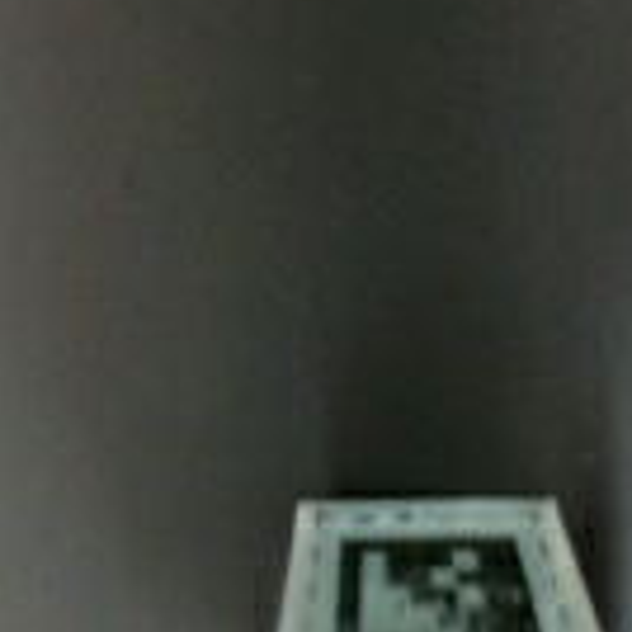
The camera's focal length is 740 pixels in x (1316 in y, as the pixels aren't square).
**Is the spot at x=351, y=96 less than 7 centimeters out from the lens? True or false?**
False.

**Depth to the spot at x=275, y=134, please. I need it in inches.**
3 inches.

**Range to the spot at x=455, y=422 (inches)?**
3 inches.

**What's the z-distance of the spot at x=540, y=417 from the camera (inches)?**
3 inches.

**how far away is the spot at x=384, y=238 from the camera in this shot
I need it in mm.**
85 millimeters.

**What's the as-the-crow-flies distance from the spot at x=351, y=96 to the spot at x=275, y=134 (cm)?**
1 centimeter.

